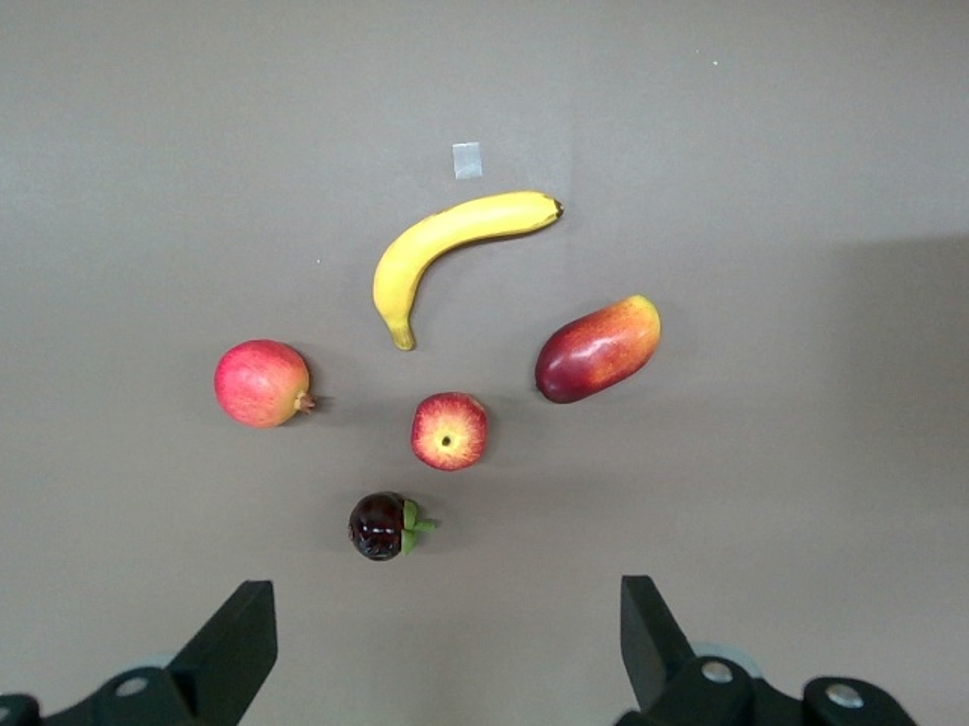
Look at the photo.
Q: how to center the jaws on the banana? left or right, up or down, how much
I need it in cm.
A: 2.9 centimetres right / 16.5 centimetres up
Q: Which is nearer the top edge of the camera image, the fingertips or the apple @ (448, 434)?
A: the apple @ (448, 434)
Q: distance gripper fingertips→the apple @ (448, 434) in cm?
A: 33.4 centimetres
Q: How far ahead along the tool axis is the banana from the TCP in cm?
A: 34.8 centimetres
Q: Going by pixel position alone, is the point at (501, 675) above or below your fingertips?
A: below
